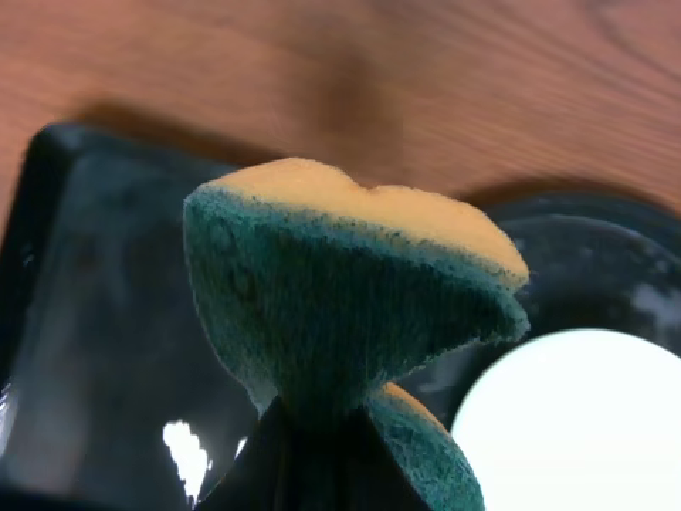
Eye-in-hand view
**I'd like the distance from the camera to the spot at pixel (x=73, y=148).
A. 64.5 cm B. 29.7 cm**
B. 29.7 cm

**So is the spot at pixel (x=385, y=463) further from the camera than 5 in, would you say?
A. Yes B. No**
B. No

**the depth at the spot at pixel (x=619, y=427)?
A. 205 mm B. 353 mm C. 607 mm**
B. 353 mm

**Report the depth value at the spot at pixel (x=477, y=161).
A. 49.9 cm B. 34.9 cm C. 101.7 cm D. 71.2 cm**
B. 34.9 cm

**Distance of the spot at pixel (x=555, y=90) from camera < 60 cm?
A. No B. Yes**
B. Yes

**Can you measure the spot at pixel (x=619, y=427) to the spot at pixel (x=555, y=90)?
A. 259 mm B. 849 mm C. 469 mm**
A. 259 mm

